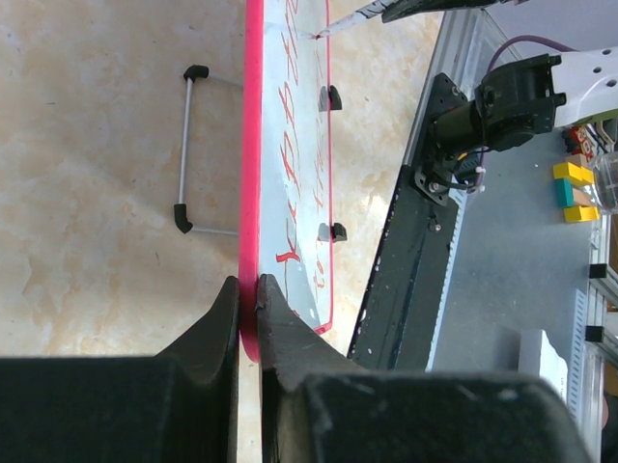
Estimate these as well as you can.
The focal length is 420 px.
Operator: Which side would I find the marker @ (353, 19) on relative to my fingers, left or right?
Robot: The marker @ (353, 19) lies to the gripper's right.
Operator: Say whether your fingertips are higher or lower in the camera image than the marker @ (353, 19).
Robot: The fingertips are lower in the camera image.
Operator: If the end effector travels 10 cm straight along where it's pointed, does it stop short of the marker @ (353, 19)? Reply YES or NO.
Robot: YES
